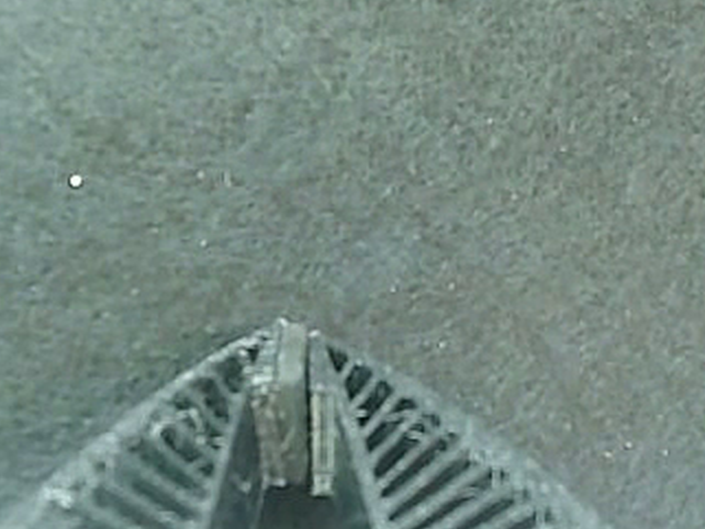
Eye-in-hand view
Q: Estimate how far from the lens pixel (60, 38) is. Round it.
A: I'd estimate 5 inches.
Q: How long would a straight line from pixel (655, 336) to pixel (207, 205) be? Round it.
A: Approximately 3 inches.
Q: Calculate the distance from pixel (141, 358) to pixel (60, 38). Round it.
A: It comes to 2 inches.
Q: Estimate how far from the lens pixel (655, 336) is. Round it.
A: Looks like 6 inches.
